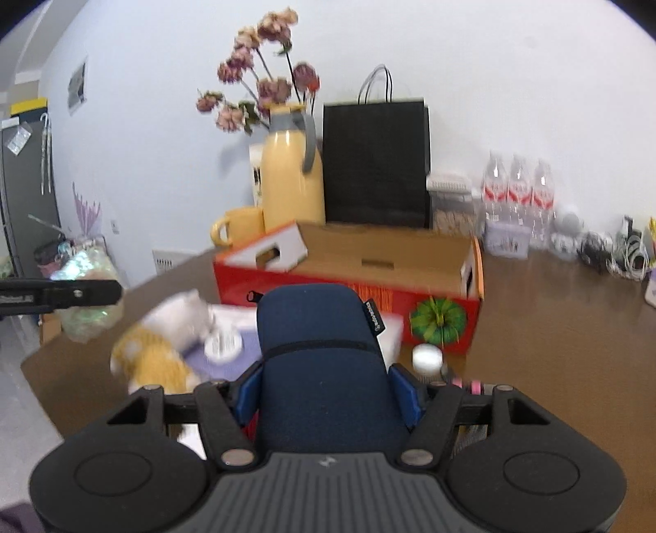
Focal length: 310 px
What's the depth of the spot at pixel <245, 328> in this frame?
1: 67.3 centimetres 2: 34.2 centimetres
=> 2
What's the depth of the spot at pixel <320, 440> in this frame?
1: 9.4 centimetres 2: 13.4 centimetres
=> 1
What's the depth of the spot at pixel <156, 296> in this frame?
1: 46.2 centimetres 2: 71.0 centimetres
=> 1
